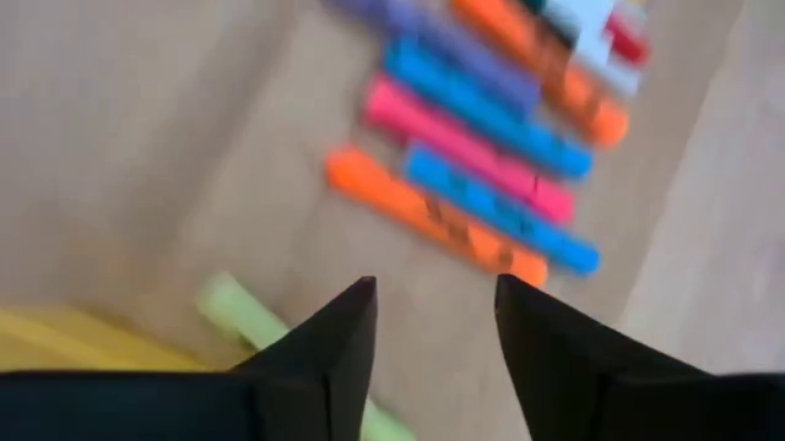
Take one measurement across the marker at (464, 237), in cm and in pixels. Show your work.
True size: about 12.2 cm
Edges: (328, 158), (543, 283)
Size in pixels = sqrt((543 - 328)^2 + (283 - 158)^2) = 249 px
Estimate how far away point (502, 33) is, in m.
0.193
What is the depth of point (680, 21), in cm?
24.4
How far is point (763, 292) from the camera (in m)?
0.266
